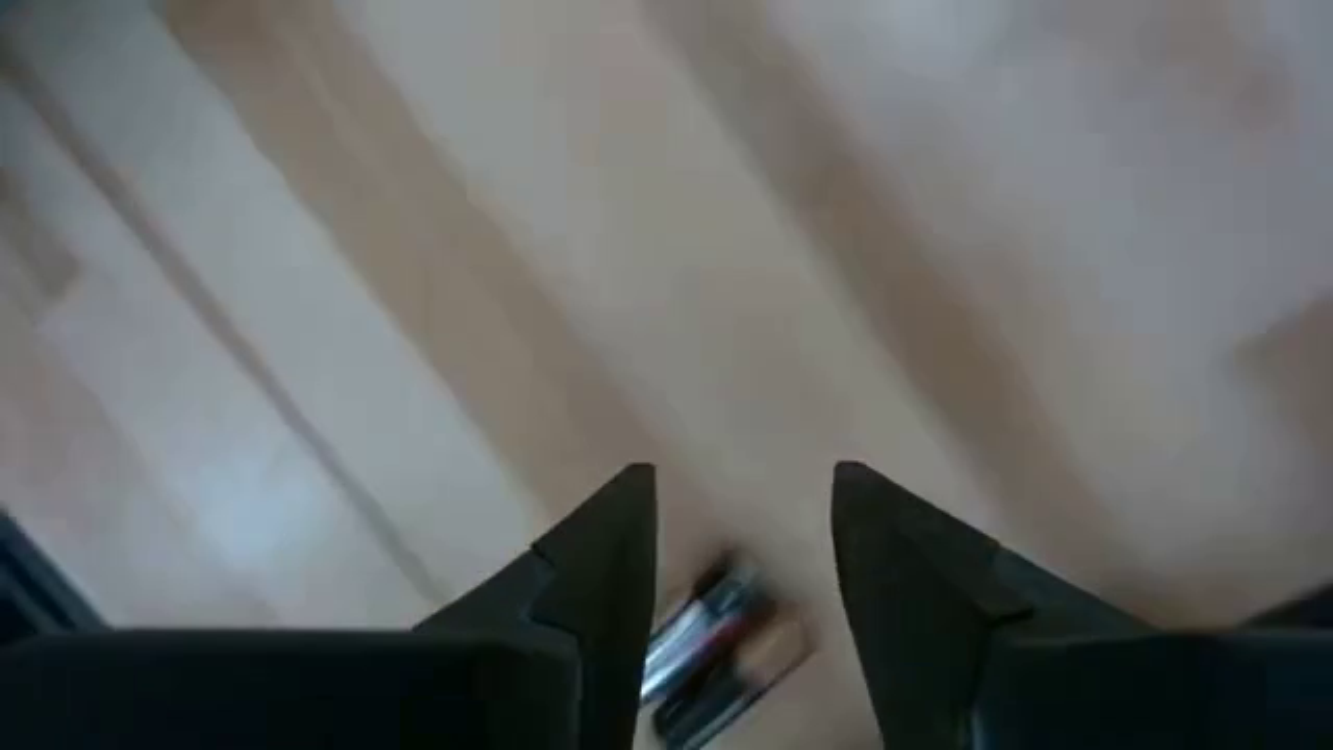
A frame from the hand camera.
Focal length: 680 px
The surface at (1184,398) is 0.0 cm above the table.
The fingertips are 4.6 cm off the table.
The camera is 14.7 cm above the table.
